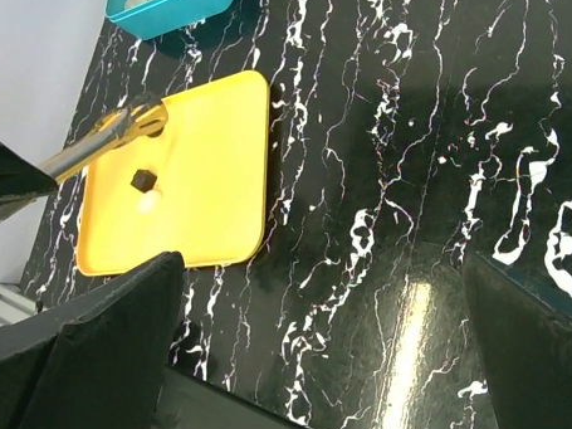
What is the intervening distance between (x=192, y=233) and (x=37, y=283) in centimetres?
30.9

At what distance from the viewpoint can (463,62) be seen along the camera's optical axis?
1.412 feet

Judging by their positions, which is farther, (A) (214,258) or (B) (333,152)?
(A) (214,258)

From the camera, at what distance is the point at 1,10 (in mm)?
744

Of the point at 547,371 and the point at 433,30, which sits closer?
the point at 547,371

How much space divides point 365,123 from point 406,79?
0.188ft

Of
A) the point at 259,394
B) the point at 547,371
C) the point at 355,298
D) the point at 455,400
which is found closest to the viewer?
the point at 547,371

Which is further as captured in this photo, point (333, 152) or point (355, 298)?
point (333, 152)

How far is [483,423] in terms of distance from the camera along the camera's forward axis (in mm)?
361

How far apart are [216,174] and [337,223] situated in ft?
0.57

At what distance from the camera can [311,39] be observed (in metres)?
0.54

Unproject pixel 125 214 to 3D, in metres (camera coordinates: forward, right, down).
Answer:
(0.652, -0.206, 0.000)

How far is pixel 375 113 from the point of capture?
1.549 feet

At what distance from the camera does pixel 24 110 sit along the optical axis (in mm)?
794

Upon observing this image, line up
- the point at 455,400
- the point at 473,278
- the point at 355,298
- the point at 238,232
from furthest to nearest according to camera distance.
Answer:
1. the point at 238,232
2. the point at 355,298
3. the point at 455,400
4. the point at 473,278

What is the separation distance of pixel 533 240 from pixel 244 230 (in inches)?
11.27

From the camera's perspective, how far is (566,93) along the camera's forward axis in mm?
373

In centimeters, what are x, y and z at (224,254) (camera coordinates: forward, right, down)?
(54.0, -6.5, 4.3)

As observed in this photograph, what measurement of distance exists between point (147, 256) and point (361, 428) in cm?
32.9

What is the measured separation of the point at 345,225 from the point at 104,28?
0.56 metres

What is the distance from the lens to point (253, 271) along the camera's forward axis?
51.7 centimetres

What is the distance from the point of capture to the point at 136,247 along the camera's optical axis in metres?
0.62

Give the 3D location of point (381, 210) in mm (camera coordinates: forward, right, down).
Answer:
(446, 88, -3)
